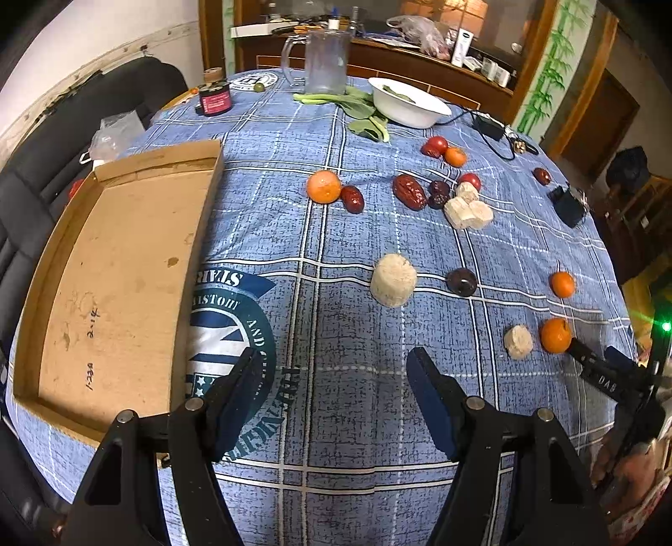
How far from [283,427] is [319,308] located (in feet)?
0.295

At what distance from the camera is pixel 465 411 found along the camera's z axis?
6.8 centimetres

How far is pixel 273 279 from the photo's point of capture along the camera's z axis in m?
0.196

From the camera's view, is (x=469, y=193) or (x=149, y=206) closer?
(x=149, y=206)

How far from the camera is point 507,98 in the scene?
0.600 meters

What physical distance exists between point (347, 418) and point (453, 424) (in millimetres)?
102

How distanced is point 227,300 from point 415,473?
0.187 meters

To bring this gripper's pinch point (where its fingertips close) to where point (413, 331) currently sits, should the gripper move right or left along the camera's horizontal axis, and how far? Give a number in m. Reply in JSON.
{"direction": "right", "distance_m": 0.061}

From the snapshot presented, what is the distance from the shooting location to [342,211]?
0.246 metres

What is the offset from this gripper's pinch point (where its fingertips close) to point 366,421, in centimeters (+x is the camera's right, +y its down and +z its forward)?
(2.1, 5.7, 2.1)

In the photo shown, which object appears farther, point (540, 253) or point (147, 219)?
point (540, 253)

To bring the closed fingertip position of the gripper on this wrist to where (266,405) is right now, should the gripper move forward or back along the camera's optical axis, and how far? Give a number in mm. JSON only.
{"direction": "forward", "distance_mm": 21}

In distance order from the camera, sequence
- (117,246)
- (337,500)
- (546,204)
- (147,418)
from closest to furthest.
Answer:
(147,418) < (337,500) < (117,246) < (546,204)

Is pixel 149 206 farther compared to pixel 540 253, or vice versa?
pixel 540 253

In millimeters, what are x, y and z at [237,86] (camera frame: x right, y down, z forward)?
(-216, -433, 416)

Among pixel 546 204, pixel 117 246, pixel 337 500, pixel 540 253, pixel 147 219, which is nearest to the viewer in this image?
pixel 337 500

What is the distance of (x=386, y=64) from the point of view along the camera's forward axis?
26.16 inches

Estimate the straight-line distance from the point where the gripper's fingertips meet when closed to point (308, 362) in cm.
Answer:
4.7

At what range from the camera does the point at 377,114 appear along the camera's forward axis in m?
0.362

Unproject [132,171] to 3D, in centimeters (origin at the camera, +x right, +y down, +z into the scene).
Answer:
(-25.6, -14.1, 22.8)

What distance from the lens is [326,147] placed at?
29.7 cm

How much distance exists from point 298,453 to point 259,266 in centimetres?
14.4

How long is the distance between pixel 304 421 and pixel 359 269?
124mm

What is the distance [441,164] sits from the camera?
31.0 cm

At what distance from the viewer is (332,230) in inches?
8.95

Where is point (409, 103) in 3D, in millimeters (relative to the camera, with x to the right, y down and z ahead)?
(108, -262, 299)

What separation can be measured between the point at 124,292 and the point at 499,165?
50.3cm
